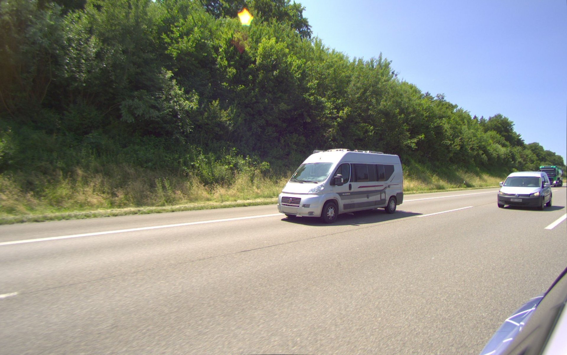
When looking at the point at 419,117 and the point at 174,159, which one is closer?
the point at 174,159

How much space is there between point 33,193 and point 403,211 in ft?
51.3

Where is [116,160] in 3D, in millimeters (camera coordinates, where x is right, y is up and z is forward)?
(-8853, 731, 15902)

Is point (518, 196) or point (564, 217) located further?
point (518, 196)

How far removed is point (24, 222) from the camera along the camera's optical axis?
929cm

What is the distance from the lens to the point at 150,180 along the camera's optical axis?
16011 millimetres

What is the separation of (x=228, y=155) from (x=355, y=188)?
12409 mm

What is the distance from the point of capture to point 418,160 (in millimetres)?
45440

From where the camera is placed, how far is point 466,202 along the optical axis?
673 inches

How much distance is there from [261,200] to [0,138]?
12.4 meters

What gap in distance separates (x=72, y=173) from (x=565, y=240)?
18228 millimetres

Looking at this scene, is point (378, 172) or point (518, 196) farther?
point (518, 196)

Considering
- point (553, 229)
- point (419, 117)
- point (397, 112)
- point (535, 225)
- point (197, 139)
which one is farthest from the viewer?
point (419, 117)

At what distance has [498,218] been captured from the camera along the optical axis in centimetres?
1036

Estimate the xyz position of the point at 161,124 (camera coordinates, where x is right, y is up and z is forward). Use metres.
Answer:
(-7.74, 3.13, 19.24)

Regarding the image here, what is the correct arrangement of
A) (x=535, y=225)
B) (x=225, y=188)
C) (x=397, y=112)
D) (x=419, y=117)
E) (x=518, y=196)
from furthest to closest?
(x=419, y=117) > (x=397, y=112) > (x=225, y=188) > (x=518, y=196) > (x=535, y=225)

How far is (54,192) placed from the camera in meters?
12.6

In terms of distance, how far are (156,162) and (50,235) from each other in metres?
10.3

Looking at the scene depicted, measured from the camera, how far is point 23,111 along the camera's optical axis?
17.1 metres

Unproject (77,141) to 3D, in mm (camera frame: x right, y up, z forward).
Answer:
(-11882, 1845, 17213)

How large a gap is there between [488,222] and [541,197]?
689 centimetres

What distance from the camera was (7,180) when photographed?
11902 mm

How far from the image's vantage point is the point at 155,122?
19061mm
